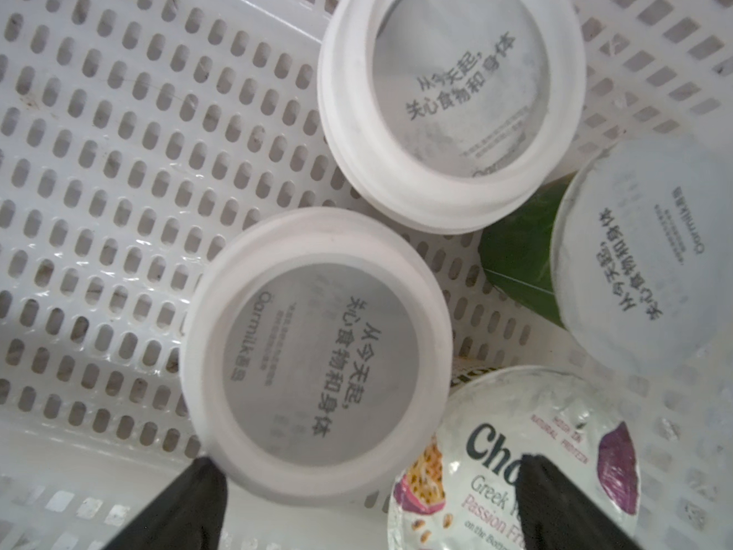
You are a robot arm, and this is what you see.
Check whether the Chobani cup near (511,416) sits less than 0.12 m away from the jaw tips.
yes

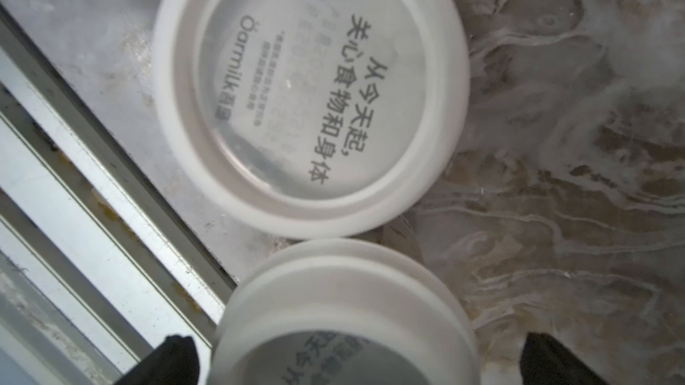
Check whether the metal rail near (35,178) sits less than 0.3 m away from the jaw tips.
yes

